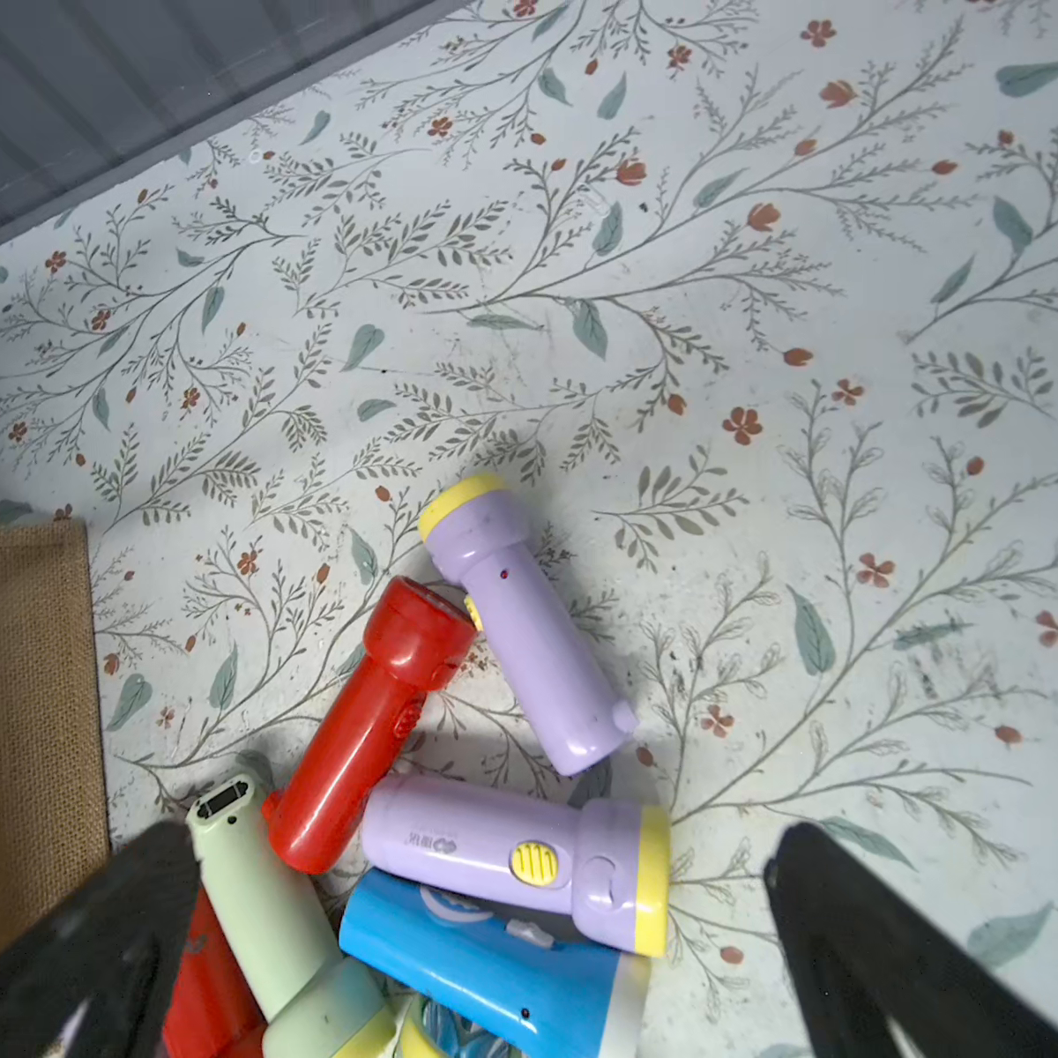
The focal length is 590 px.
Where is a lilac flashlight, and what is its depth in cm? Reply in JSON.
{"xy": [583, 718], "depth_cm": 23.3}
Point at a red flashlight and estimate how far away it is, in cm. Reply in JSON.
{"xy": [419, 633], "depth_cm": 25.2}
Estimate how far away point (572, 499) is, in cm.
29.1
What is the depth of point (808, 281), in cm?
28.6
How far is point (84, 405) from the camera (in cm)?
39.2
